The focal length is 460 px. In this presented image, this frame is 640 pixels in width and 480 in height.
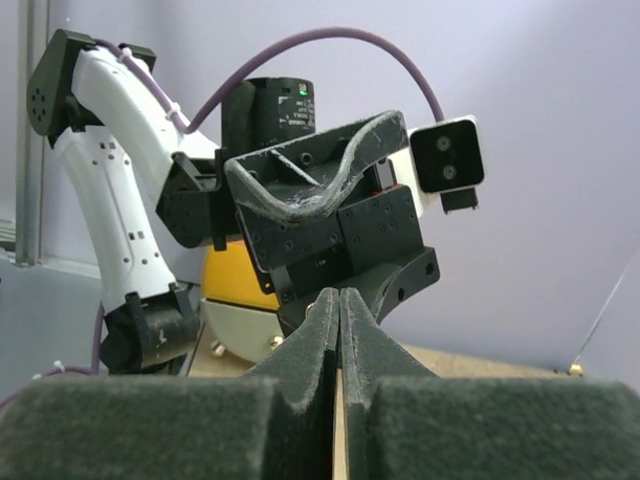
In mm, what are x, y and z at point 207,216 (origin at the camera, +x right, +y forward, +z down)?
(-81, 339, -17)

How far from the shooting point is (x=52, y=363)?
561 millimetres

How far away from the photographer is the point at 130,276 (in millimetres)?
468

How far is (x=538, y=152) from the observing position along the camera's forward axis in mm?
746

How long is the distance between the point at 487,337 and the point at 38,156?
835mm

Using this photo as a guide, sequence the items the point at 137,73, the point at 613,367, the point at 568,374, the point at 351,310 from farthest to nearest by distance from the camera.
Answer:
the point at 568,374 > the point at 613,367 > the point at 137,73 > the point at 351,310

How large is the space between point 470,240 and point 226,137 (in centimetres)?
57.0

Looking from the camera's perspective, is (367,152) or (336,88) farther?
(336,88)

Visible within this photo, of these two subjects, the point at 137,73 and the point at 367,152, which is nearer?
the point at 367,152

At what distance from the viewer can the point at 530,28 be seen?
67.4 cm

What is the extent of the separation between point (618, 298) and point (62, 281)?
98.4cm

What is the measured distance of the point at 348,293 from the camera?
136mm

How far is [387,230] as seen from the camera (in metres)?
0.263

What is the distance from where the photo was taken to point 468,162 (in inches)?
10.83

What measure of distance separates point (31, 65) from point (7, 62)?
0.146 meters

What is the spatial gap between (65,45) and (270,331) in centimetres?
39.1

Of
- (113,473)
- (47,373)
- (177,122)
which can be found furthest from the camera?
(47,373)

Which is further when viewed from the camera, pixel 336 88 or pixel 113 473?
pixel 336 88

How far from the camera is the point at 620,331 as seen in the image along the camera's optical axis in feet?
2.685

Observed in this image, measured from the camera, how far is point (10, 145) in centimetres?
79.1

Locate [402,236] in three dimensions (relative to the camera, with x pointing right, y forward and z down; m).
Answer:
(0.049, 0.268, -0.002)

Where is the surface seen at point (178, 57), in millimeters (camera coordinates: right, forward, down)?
(-205, 676, -266)

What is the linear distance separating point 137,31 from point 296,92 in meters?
0.468
